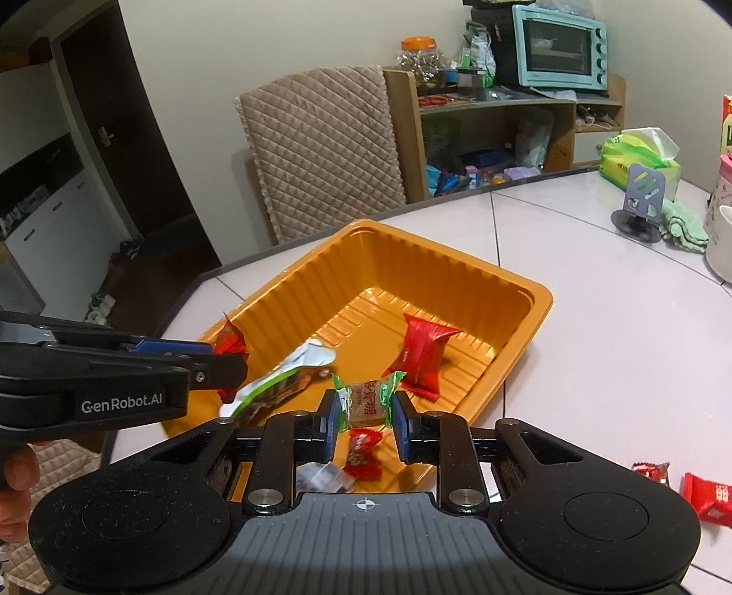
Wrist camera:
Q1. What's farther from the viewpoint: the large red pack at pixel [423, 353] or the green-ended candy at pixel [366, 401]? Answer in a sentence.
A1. Of the large red pack at pixel [423, 353] and the green-ended candy at pixel [366, 401], the one farther from the camera is the large red pack.

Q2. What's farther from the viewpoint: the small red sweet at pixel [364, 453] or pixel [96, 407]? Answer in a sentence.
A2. Of the small red sweet at pixel [364, 453] and pixel [96, 407], the one farther from the camera is the small red sweet at pixel [364, 453].

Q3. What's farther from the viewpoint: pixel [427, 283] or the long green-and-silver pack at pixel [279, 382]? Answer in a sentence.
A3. Of pixel [427, 283] and the long green-and-silver pack at pixel [279, 382], the one farther from the camera is pixel [427, 283].

